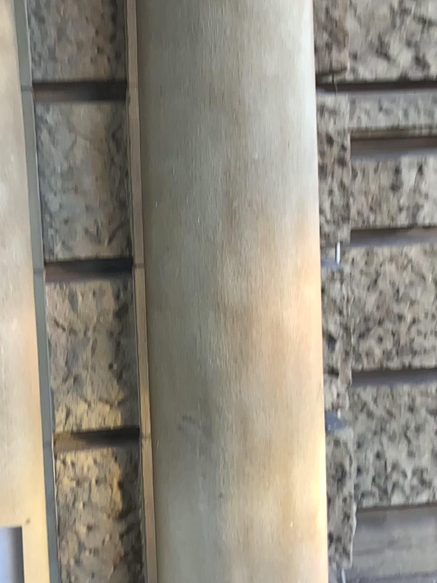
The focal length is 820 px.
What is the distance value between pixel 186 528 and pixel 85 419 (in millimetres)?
653

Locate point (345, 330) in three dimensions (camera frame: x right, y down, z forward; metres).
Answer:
(0.45, 0.14, 2.95)

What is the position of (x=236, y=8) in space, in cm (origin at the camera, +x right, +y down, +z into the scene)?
(4, -58, 166)

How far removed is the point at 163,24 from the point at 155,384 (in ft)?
2.61

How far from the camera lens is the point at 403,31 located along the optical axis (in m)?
2.81

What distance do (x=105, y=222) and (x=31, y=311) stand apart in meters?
0.59

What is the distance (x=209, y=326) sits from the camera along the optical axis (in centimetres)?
178

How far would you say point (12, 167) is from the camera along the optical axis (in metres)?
1.75

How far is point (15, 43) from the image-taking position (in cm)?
175

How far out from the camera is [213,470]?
1843mm

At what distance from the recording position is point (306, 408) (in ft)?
6.13

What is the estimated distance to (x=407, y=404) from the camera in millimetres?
3050

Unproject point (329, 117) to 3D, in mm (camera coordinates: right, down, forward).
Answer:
(385, -602, 2832)

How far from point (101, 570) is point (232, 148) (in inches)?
57.5

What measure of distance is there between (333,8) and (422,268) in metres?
0.96

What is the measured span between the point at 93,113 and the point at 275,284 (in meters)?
0.84

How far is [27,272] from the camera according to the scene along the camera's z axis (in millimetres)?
1799

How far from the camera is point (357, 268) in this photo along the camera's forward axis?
2.92 meters
